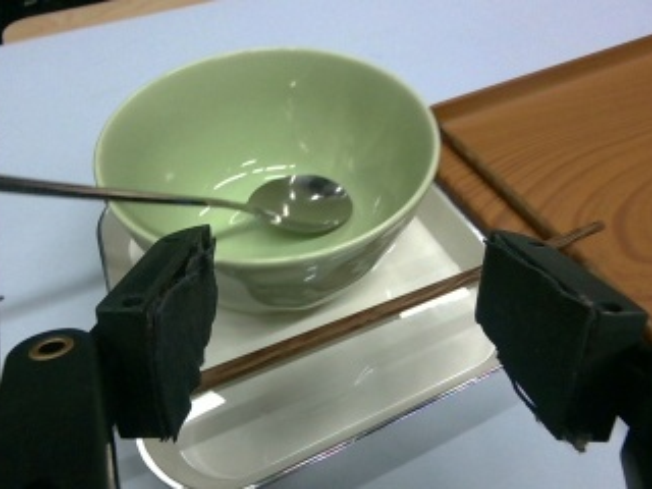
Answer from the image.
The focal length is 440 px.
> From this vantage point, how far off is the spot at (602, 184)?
228 mm
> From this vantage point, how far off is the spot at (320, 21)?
350 mm
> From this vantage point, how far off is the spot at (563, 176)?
232 mm
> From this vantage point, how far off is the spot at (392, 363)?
171 mm
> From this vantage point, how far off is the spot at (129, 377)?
67 mm
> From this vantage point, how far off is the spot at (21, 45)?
326 mm
